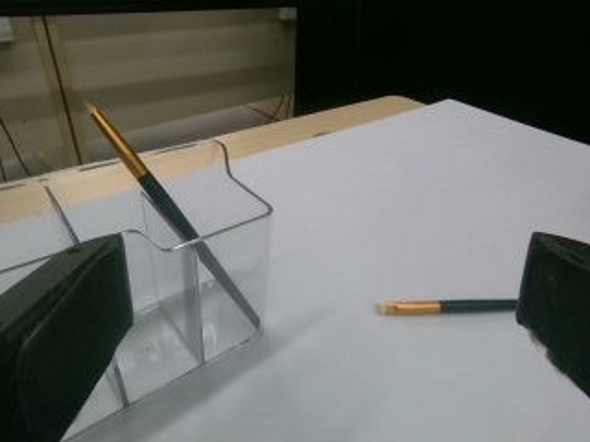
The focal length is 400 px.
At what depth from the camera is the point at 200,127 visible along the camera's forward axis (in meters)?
1.749

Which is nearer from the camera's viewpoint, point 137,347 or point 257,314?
point 137,347

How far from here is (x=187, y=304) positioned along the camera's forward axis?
0.593 ft

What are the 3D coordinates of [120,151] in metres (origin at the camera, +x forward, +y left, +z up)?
(0.179, 0.079, 0.031)

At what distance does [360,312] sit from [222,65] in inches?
64.25

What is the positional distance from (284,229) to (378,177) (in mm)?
139

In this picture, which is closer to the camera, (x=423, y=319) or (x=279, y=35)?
(x=423, y=319)

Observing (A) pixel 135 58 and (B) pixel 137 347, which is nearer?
(B) pixel 137 347

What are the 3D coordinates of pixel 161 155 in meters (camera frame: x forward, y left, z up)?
(0.202, 0.068, 0.033)

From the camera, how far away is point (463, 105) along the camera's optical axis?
0.628 metres

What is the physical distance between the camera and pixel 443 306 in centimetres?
25.9

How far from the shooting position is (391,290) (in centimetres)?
27.7

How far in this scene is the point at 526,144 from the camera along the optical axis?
1.699 ft

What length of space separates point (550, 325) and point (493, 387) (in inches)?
6.44

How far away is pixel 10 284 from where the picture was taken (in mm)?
123

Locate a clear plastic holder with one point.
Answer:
(170,277)

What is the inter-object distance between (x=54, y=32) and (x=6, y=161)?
427mm

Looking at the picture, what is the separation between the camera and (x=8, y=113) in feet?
3.872
